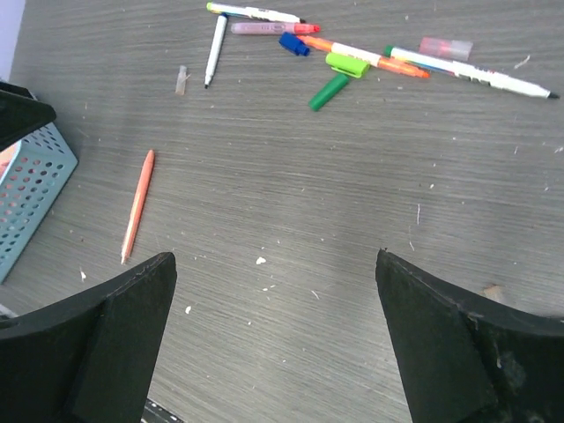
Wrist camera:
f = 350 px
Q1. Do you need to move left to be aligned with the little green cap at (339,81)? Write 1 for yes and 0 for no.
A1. 0

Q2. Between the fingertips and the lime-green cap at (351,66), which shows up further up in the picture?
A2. the lime-green cap at (351,66)

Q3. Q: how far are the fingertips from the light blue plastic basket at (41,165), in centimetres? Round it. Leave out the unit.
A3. 44

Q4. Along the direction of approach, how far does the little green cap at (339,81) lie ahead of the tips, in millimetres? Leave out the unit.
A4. 214

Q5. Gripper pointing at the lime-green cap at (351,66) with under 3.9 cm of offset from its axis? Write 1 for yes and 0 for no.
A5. 0

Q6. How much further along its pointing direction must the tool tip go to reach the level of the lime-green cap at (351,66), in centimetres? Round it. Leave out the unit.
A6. 22

